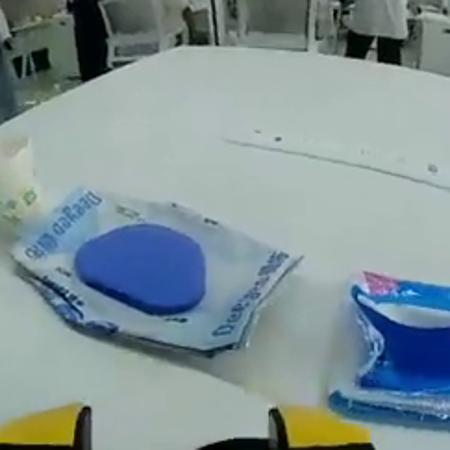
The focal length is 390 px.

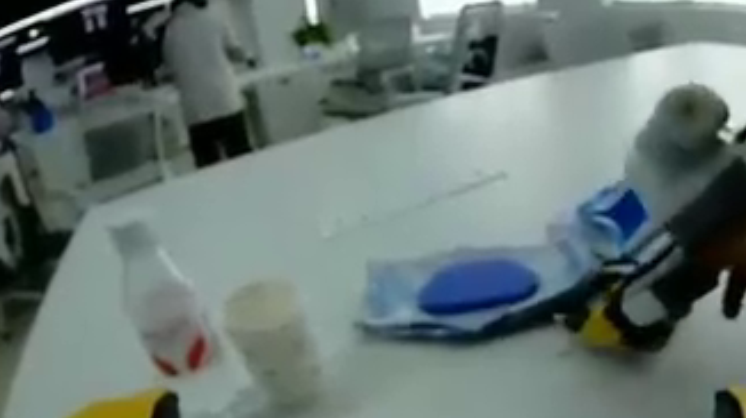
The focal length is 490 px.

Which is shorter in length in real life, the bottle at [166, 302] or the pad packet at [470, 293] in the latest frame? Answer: The bottle.
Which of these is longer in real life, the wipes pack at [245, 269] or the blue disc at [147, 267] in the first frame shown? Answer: The wipes pack.
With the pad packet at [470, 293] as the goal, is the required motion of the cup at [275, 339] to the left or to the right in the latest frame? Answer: Right.
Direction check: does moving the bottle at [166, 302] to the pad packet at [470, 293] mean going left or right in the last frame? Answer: Right.
